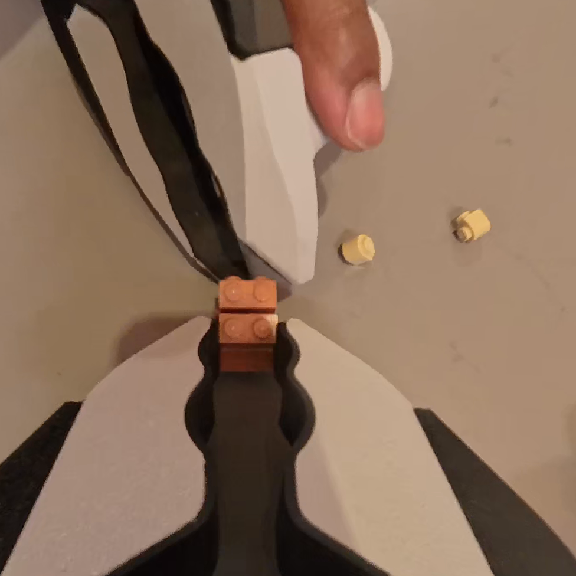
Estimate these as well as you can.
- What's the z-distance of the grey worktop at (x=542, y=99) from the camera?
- 0.198 meters, roughly.
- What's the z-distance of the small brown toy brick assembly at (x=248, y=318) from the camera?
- 0.130 meters, roughly.
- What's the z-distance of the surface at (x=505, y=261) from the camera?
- 0.174 meters, roughly.
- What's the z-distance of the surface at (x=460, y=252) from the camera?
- 0.175 meters, roughly.
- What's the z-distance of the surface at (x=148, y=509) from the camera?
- 0.067 meters, roughly.
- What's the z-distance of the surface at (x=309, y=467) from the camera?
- 0.078 meters, roughly.
